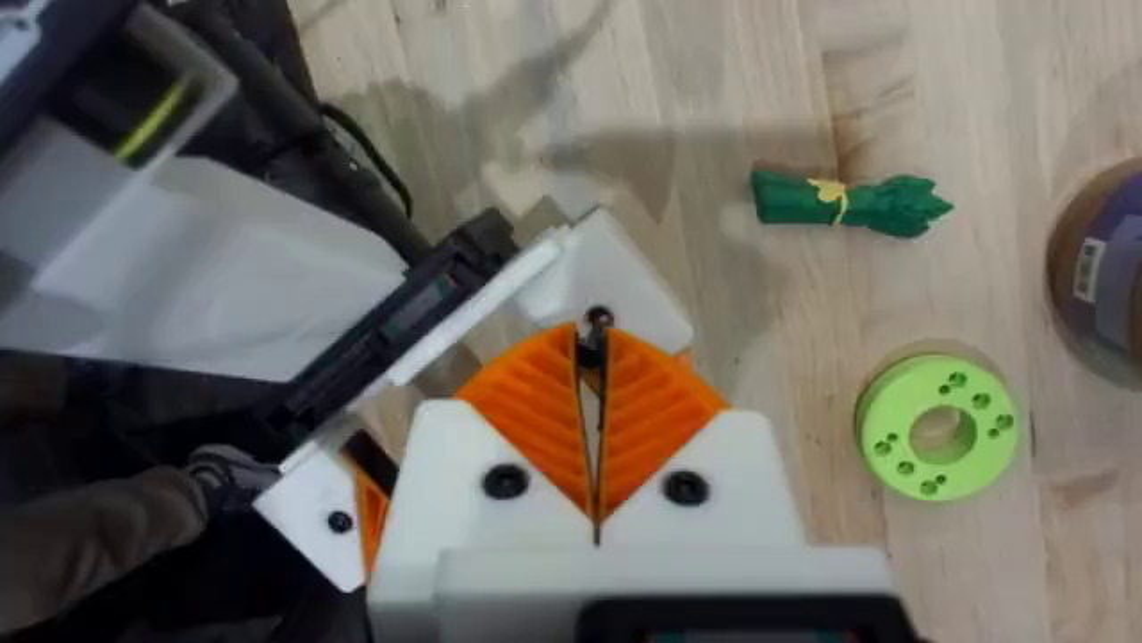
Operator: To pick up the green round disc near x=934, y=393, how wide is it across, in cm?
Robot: 8.7 centimeters.
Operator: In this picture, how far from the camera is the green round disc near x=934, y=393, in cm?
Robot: 37.4 centimeters.
